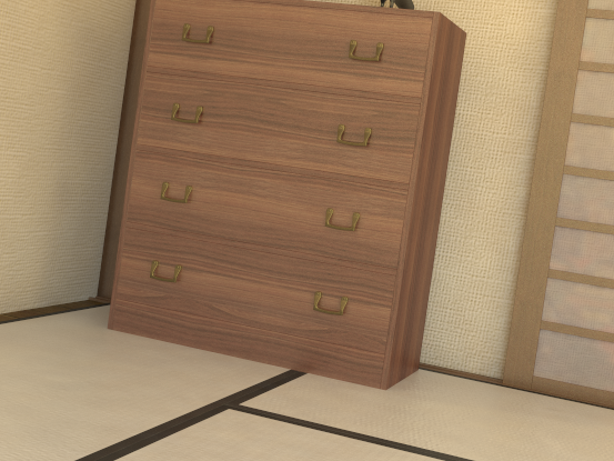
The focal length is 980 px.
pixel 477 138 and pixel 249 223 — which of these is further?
pixel 477 138

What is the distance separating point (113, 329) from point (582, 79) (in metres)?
1.83

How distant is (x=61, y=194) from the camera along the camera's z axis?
3.74 m

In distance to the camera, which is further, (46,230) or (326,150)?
(46,230)

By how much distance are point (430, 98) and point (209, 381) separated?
1.10 m

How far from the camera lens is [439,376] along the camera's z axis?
342 centimetres

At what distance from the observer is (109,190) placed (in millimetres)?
4035

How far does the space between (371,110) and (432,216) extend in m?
0.46

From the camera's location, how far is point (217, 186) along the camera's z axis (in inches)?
130

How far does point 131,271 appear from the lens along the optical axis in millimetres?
3421

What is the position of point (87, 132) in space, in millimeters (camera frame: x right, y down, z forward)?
(-848, -379, 3823)

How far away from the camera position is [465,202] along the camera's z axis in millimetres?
3585

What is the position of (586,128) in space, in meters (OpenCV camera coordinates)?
(0.96, -0.35, 3.32)

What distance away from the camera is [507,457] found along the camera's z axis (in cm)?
255

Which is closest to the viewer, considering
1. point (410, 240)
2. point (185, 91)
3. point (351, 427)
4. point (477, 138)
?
point (351, 427)

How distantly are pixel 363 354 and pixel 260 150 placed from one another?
74 cm

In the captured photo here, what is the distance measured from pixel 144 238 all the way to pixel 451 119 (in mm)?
1128

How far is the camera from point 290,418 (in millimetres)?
2639

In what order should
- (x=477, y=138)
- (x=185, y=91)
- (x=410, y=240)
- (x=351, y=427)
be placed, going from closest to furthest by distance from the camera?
(x=351, y=427), (x=410, y=240), (x=185, y=91), (x=477, y=138)

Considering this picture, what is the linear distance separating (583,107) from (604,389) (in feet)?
3.15

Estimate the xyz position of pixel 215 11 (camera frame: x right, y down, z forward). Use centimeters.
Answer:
(-30, -73, 328)

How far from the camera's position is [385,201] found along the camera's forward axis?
10.1 feet

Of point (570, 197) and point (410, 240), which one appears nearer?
point (410, 240)
